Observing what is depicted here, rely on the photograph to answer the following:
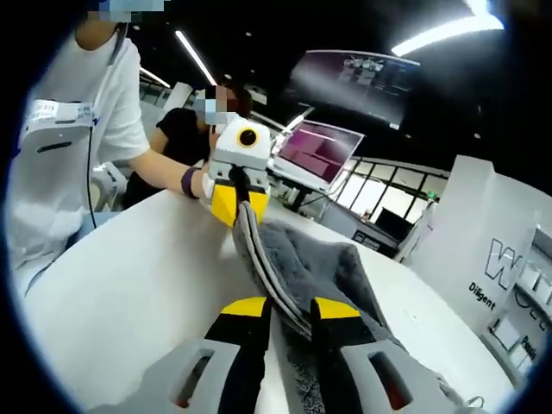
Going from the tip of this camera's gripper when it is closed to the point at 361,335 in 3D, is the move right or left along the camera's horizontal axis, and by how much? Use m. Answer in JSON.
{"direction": "right", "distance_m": 0.022}

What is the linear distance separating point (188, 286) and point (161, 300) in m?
0.04

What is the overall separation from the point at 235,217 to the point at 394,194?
4688mm

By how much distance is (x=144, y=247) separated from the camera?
6.06 inches

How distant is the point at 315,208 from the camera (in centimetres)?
313.1

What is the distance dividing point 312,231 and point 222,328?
0.52 metres

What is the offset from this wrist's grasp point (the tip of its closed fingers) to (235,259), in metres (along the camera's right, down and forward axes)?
(-0.081, 0.004, 0.110)

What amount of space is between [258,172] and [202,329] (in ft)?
0.68

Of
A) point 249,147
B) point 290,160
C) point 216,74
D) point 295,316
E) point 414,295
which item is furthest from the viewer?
point 216,74

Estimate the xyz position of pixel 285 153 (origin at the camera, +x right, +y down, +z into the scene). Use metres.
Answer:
(-0.010, -0.281, 0.795)

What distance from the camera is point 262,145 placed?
0.24m

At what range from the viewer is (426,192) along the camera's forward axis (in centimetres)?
310.6

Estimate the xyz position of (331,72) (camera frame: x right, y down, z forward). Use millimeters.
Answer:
(194, -628, 602)

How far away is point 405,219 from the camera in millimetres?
3418

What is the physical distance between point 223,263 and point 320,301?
0.501 ft

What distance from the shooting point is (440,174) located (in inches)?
110.64

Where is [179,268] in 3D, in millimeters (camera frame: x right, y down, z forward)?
(-113, 56, 163)

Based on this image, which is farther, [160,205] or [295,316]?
[160,205]

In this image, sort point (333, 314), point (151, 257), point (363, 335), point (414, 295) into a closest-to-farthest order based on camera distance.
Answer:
point (363, 335) < point (333, 314) < point (151, 257) < point (414, 295)

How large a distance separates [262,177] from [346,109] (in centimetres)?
53.5

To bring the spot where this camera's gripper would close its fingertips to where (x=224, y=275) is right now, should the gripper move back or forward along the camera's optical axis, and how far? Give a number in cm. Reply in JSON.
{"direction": "forward", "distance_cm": 6.7}

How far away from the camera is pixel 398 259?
2.25 meters

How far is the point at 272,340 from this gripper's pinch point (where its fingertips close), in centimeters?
6.4

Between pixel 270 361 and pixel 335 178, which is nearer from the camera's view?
pixel 270 361

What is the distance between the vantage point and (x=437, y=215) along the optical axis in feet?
6.72

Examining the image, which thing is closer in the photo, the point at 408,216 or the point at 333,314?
the point at 333,314

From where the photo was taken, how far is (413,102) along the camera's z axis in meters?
0.42
